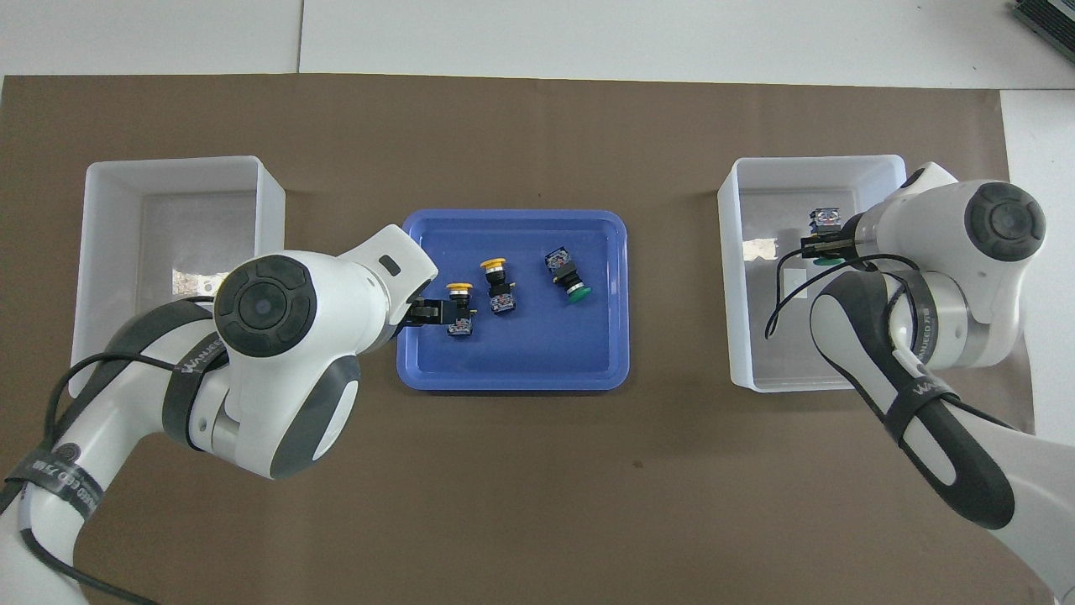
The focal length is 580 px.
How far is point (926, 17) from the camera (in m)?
0.956
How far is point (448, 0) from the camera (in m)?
0.952
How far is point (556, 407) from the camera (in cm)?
85.8
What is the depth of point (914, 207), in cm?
55.9
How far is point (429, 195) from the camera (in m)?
0.897
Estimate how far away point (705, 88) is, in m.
0.932
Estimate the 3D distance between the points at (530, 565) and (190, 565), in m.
0.483
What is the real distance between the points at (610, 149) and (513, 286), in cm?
27.6
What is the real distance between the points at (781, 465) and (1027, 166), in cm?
62.5
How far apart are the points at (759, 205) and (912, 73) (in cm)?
34.8
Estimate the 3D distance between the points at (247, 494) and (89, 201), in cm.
46.5
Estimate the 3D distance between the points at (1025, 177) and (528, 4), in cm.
84.5
